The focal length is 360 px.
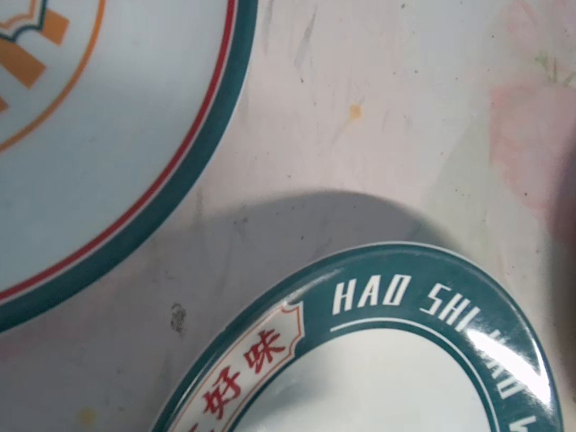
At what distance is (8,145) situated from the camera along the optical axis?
0.083m

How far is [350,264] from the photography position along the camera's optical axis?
4.27 inches

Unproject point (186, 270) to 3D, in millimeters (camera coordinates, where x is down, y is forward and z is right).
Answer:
(15, 99, -29)

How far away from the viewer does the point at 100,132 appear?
0.093m

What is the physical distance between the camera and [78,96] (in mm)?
92

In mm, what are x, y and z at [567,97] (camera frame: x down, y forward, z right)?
(-52, 200, 137)

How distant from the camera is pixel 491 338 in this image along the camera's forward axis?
143mm

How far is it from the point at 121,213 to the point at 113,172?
1.1cm

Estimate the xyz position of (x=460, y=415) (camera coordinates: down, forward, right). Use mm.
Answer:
(76, 141, 69)

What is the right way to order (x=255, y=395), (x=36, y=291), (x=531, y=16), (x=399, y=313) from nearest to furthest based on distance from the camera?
(x=36, y=291)
(x=255, y=395)
(x=399, y=313)
(x=531, y=16)

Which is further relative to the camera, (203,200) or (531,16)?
(531,16)

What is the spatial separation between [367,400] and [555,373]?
118mm

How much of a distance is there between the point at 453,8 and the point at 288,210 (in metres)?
0.110

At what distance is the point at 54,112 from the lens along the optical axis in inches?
3.50

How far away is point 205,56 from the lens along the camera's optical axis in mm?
109

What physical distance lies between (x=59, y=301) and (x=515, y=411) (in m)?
0.174

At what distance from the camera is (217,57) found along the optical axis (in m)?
0.110

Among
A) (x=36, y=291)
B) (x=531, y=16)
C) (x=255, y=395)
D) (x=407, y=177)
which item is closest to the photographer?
(x=36, y=291)

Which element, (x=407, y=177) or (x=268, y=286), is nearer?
(x=268, y=286)

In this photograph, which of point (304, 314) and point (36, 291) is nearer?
point (36, 291)

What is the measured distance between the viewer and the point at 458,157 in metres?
0.159

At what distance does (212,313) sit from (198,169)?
3.9cm

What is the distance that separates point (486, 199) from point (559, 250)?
0.182ft
